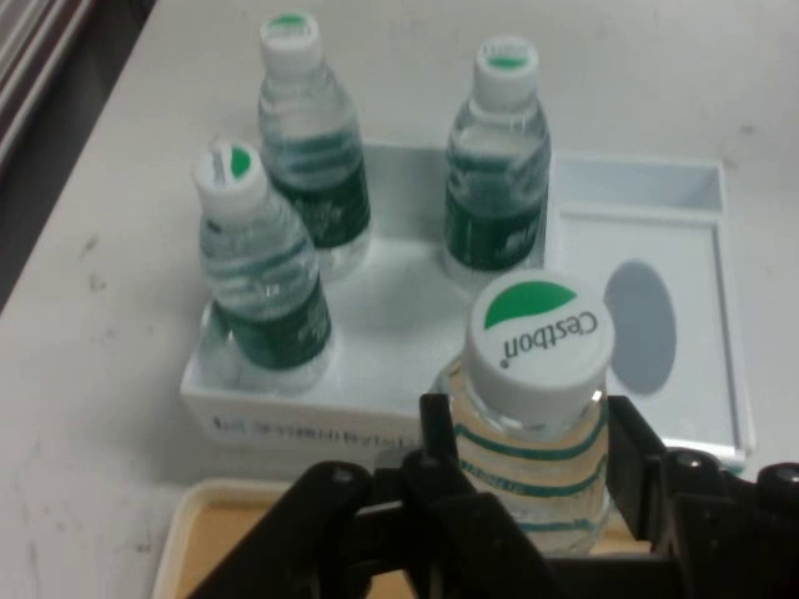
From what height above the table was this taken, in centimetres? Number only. 44.2
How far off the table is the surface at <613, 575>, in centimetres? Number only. 33.0
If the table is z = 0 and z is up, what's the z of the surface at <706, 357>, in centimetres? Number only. 7.2
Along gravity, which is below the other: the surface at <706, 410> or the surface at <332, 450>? surface at <332, 450>
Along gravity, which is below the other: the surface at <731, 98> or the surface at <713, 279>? surface at <731, 98>
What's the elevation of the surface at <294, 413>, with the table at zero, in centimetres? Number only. 6.6
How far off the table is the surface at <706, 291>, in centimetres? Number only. 7.3
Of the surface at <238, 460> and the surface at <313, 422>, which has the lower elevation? surface at <238, 460>
